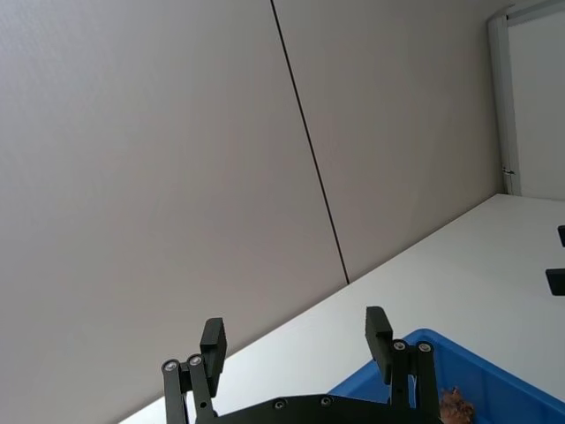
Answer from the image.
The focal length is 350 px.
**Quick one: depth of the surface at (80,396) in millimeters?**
429 mm

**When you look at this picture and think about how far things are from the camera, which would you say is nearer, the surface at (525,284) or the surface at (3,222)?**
The surface at (3,222)

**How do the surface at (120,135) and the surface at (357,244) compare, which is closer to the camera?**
The surface at (120,135)

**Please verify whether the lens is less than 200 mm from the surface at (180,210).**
Nope

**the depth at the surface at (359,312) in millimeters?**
522 mm

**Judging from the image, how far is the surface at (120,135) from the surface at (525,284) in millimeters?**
569 mm

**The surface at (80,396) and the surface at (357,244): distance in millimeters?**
453 mm

